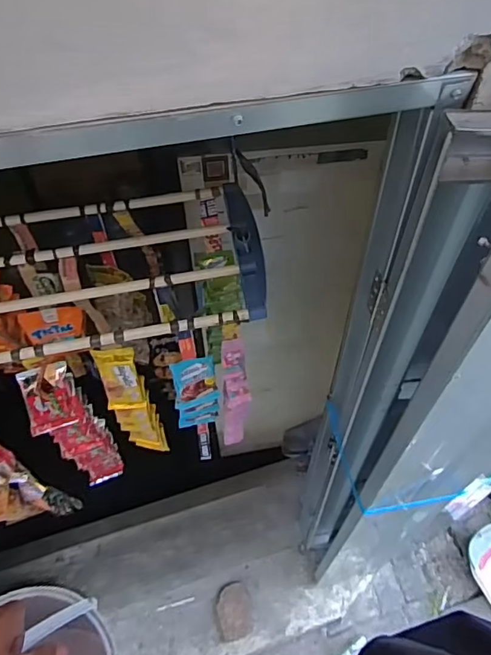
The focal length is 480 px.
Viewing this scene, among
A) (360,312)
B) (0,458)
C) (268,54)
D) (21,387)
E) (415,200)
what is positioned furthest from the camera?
(0,458)

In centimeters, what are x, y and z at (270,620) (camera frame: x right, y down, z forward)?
(11.1, 109.6, 211.7)

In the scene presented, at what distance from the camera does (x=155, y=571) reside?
2.238 m

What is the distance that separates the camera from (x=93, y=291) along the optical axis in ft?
2.687

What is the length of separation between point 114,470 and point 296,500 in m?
1.251

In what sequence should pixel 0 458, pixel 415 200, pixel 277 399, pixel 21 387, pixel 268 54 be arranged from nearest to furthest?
pixel 268 54 → pixel 415 200 → pixel 21 387 → pixel 0 458 → pixel 277 399

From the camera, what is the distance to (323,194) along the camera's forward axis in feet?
3.523

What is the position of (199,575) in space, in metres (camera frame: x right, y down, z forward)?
(-0.176, 0.978, 2.224)

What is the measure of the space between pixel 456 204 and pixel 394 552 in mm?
2020

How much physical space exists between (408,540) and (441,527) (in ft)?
0.566

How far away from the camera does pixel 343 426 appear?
1.132 m

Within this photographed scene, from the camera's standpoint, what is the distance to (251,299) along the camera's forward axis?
771 mm

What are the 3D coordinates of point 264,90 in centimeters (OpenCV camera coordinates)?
(1.7, -20.4, 38.2)

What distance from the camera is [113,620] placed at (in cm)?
212.7

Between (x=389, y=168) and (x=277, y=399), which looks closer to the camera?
(x=389, y=168)

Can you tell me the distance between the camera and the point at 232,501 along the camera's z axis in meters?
2.307

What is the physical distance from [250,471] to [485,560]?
103.1 cm

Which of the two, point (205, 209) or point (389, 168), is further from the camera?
point (205, 209)

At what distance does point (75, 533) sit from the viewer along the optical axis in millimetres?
2271

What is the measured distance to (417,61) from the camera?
1.287 ft

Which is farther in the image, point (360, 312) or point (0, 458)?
point (0, 458)

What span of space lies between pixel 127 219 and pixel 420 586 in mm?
2117

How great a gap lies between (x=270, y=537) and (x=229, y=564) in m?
0.197
